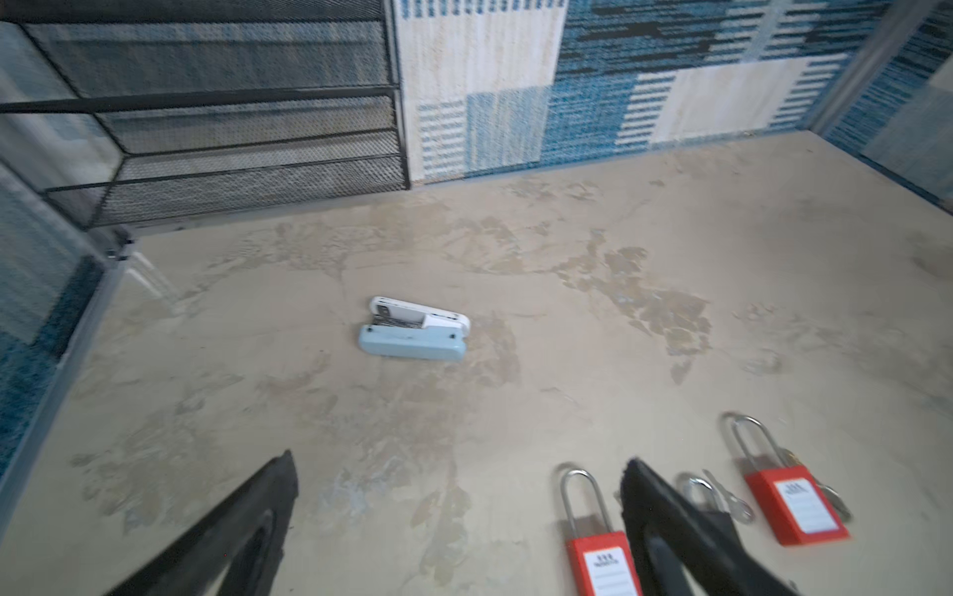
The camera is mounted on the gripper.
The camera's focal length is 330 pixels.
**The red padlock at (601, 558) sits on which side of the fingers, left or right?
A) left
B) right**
B

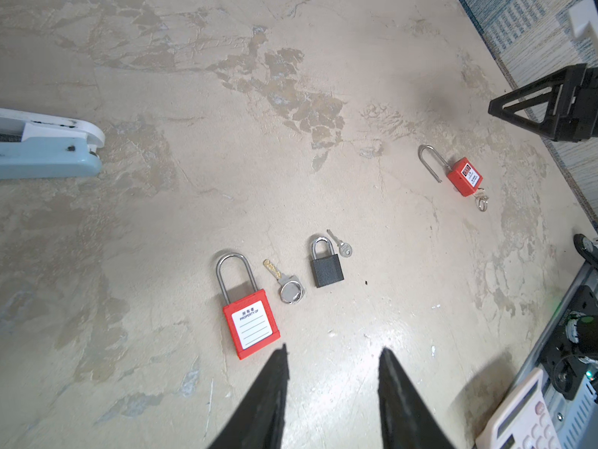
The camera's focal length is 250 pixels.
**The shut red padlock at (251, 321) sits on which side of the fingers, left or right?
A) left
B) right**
A

